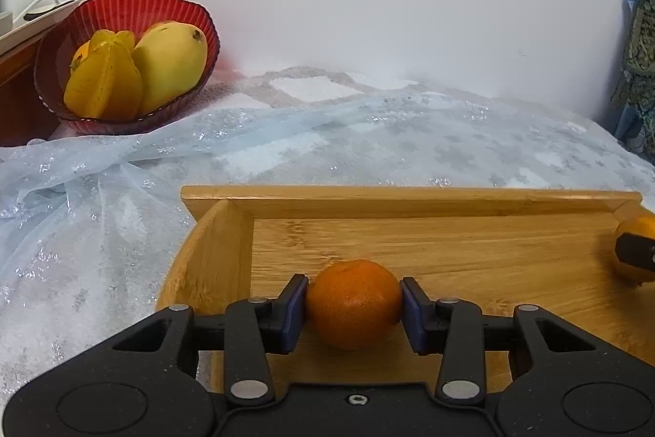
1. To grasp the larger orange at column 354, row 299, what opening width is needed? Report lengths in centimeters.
3.7 cm
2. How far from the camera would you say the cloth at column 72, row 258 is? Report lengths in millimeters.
168 mm
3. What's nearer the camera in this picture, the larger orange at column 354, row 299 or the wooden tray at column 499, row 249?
the larger orange
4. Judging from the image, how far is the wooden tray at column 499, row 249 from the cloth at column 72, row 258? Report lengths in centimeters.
26.7 cm
